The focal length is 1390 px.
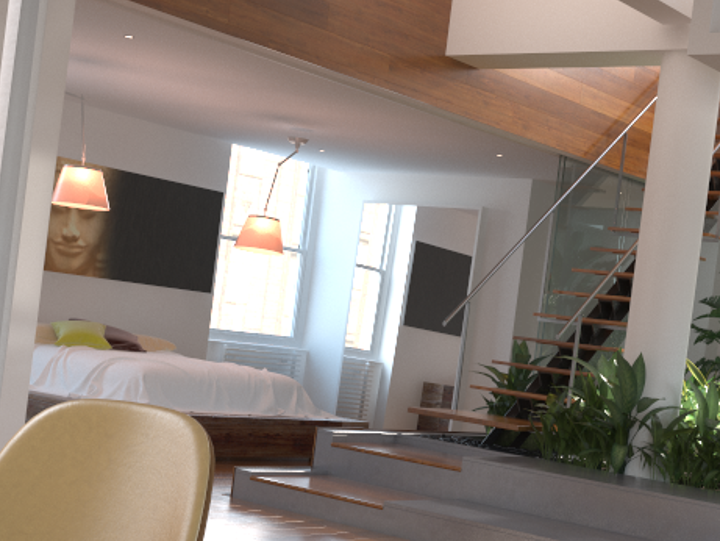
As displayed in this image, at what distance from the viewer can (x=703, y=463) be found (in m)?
6.79

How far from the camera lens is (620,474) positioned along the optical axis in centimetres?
700

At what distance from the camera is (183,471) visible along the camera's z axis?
9.34 ft

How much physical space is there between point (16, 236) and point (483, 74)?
487 cm

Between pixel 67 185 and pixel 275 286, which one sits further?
pixel 275 286

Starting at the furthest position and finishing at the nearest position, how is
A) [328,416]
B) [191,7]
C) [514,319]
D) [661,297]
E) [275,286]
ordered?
[275,286]
[514,319]
[328,416]
[661,297]
[191,7]

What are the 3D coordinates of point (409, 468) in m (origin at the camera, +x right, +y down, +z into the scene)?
(0.26, 1.03, 7.17)

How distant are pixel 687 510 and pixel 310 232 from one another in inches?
285

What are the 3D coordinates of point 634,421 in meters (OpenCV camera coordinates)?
(1.40, 0.77, 6.97)

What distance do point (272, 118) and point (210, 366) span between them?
6.23 ft

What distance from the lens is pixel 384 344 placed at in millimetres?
12168

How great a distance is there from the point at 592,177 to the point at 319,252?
3877 millimetres

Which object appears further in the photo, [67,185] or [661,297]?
[67,185]

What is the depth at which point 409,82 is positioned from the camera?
788 centimetres

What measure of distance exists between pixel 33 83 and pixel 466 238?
26.2 feet

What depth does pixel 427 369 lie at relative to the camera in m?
11.8

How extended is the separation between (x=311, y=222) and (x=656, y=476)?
651cm

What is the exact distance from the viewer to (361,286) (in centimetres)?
1243

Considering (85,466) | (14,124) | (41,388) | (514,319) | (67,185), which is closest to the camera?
(85,466)

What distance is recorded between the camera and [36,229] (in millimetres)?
6041

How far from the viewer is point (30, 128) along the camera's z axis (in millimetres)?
3993

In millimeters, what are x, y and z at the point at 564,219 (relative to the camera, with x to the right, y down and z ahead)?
(1397, -346, 9430)

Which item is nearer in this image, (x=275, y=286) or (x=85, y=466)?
(x=85, y=466)
